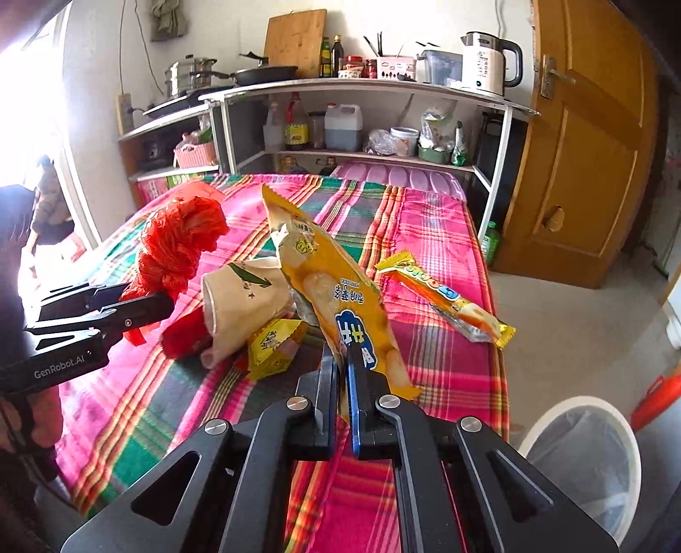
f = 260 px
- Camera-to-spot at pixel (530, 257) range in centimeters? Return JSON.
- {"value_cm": 93.2}
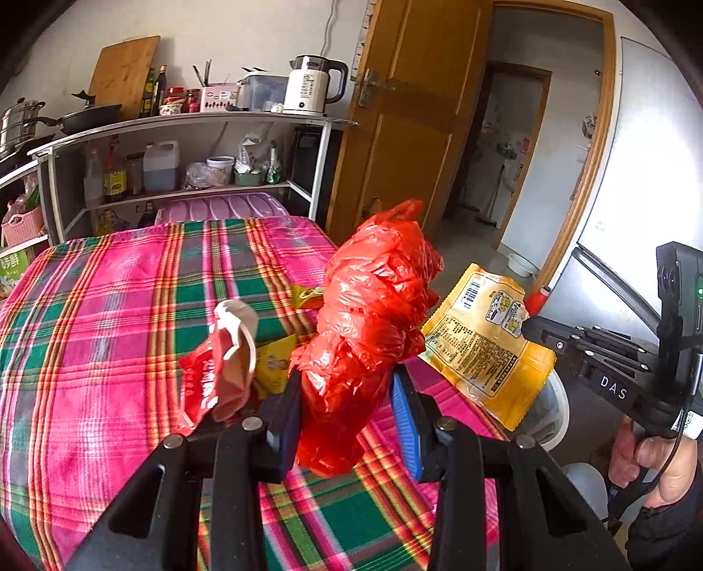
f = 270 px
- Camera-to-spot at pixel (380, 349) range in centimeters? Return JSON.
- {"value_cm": 9.9}
